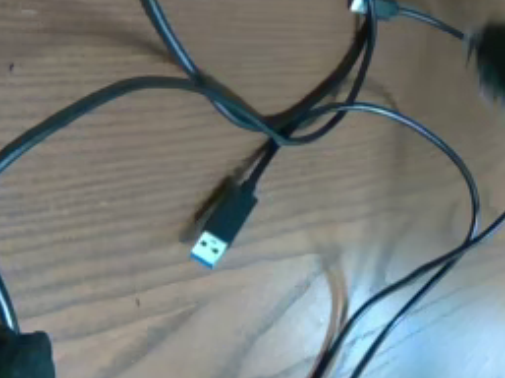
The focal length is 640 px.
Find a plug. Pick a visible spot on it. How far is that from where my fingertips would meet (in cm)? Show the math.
Where the fingertips would meet: at (334, 363), depth ~ 9.5 cm
Plug: at (232, 203), depth ~ 29.3 cm
Ahead = object depth - fingertip depth = 29.3 - 9.5 = 19.8 cm
Right of the fingertips ~ -4.8 cm
Down from the fingertips ~ -0.3 cm
Straight-line distance = sqrt(ahead**2 + right**2 + down**2) = sqrt(19.8**2 + (-4.8)**2 + (-0.3)**2) = 20.4 cm
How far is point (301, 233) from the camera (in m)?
0.35
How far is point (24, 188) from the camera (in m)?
0.22
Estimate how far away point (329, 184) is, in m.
0.36
